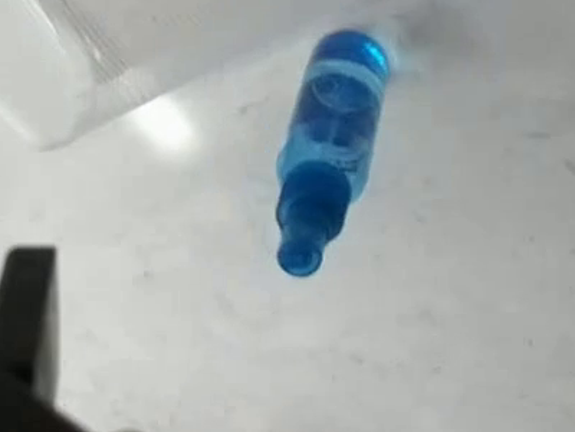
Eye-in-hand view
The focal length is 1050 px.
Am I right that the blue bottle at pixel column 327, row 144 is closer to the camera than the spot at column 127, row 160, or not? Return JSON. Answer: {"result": true}
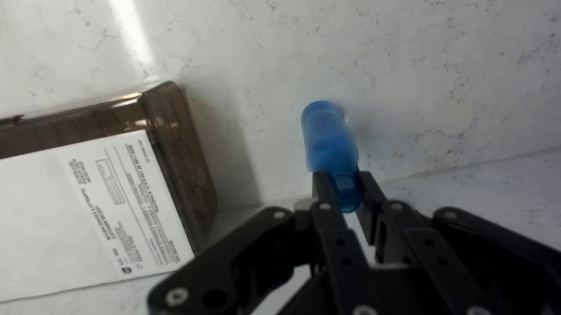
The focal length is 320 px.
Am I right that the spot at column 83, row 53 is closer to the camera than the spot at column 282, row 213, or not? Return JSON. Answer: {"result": false}
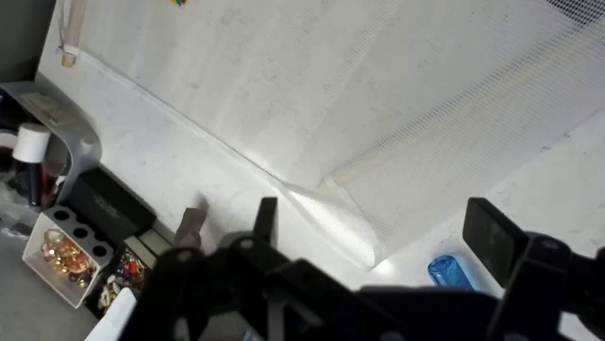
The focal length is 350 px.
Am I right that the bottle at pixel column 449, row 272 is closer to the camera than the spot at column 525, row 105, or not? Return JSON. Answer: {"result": false}
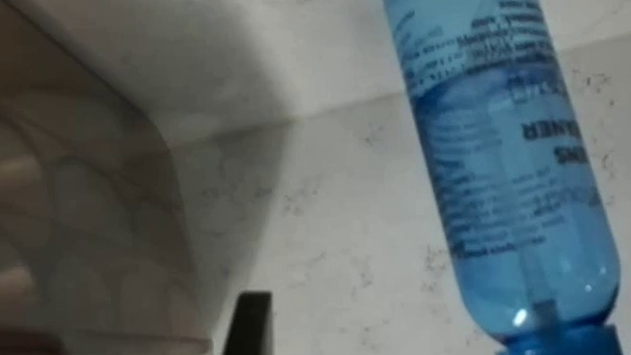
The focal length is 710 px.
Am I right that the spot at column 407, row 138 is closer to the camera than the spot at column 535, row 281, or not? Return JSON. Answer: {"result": false}
